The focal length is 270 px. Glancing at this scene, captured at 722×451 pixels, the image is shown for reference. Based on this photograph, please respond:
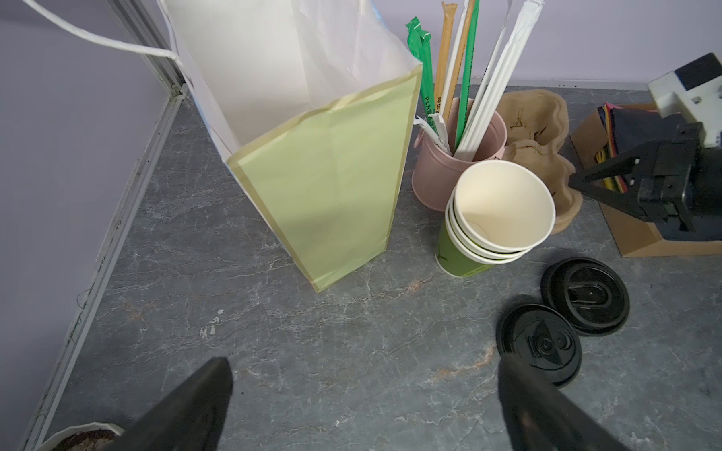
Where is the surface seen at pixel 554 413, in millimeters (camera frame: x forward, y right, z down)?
(69, 48, 44)

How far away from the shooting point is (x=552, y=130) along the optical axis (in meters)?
0.405

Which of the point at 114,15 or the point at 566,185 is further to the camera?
the point at 114,15

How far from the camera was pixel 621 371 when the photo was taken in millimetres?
328

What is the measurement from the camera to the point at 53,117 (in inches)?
14.09

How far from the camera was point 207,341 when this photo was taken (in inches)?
13.41

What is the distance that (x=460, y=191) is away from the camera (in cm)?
26.6

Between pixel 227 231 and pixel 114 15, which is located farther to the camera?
pixel 114 15

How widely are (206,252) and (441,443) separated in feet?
1.212

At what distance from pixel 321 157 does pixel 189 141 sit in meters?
0.422

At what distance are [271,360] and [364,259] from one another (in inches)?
6.38

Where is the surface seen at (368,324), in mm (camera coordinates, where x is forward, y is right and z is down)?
(348, 9, 117)

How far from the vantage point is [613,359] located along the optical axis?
333 mm

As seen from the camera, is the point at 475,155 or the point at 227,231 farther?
the point at 227,231

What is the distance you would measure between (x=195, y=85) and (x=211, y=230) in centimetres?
29.4

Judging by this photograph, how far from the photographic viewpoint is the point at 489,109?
323mm

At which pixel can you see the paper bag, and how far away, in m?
(322, 190), 0.181 m

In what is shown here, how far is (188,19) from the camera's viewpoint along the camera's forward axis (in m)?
0.232
